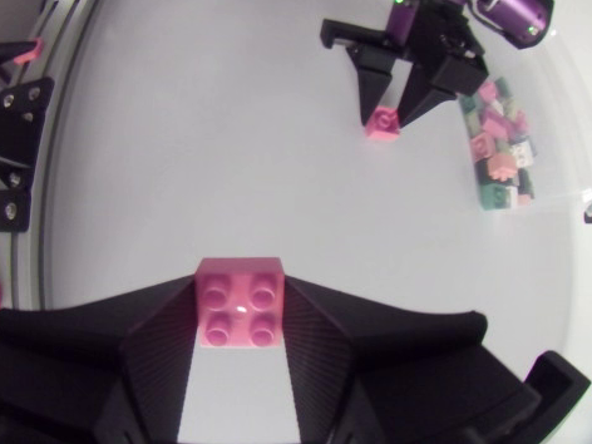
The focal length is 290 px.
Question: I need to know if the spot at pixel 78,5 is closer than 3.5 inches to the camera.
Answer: No

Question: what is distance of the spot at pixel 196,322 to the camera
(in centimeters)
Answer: Its depth is about 9.1 centimeters.

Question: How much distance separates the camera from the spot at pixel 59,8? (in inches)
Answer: The depth is 7.4 inches.

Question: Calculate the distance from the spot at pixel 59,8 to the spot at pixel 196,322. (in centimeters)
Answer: Straight line: 41.2 centimeters.

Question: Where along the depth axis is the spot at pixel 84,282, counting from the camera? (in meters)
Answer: About 0.204 meters from the camera.

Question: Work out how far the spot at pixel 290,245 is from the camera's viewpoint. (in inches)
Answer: About 10.0 inches from the camera.

